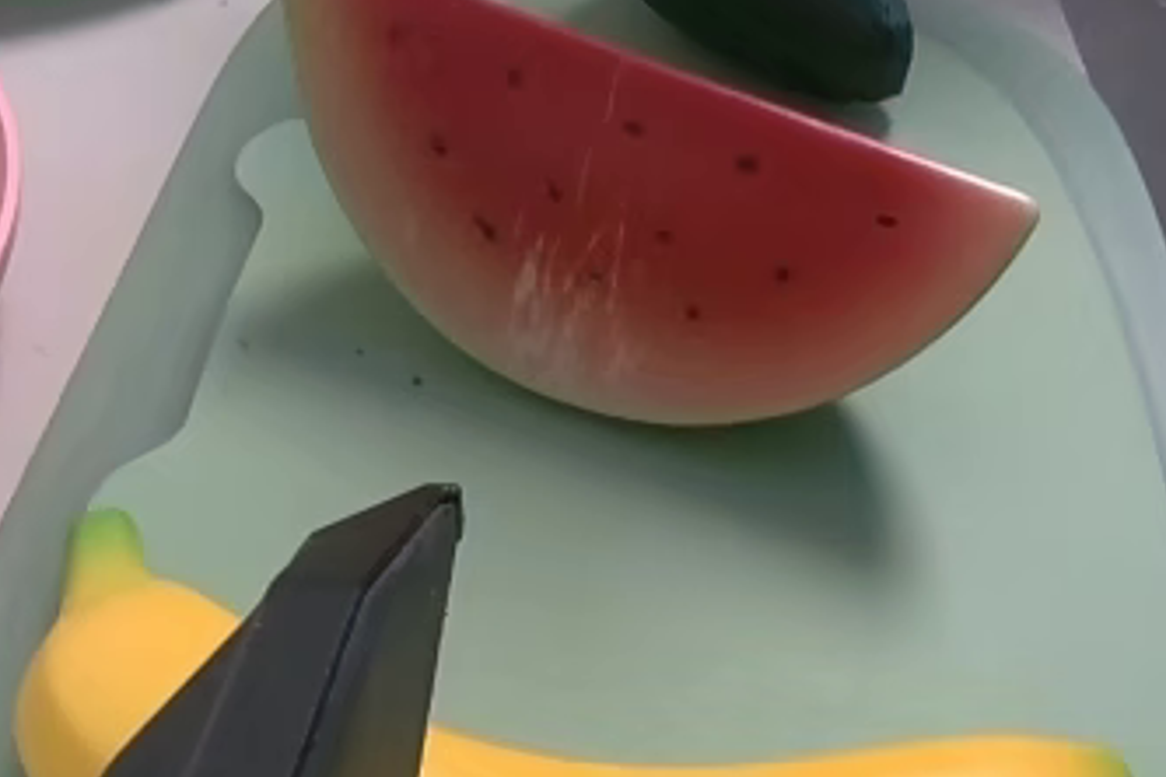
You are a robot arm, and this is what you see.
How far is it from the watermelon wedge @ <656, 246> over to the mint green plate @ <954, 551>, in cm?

Estimated: 7.9 cm.

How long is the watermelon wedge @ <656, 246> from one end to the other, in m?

That's around 0.116 m.

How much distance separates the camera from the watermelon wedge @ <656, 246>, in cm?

23.9 cm.

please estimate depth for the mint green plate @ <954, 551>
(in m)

0.258 m, roughly.

